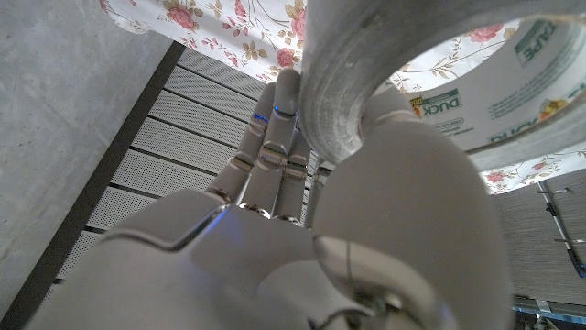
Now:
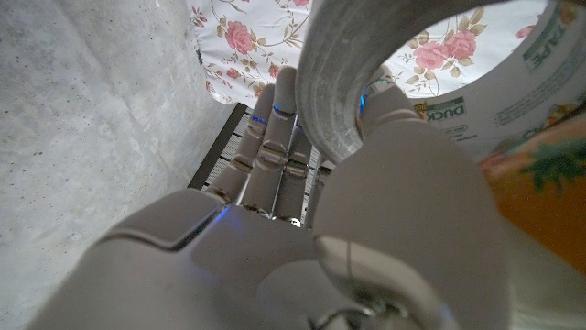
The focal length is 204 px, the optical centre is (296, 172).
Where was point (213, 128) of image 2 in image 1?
[134, 79]
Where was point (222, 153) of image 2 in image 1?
[151, 111]
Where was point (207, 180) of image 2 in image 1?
[132, 143]
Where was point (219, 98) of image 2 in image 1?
[123, 24]
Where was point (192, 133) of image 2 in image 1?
[100, 80]
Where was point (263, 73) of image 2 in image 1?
out of view
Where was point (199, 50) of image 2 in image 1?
out of view
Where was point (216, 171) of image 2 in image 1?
[145, 133]
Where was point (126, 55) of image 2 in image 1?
out of view
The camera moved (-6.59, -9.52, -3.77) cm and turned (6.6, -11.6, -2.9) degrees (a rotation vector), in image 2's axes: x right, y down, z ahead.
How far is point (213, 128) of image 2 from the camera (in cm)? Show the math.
Same point in image 1: (134, 79)
Lens distortion: small, but non-square pixels can throw off triangulation
Depth by eye ≈ 130.9 cm
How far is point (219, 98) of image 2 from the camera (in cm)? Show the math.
Same point in image 1: (123, 24)
Lens distortion: small, but non-square pixels can throw off triangulation
Depth by eye ≈ 79.1 cm
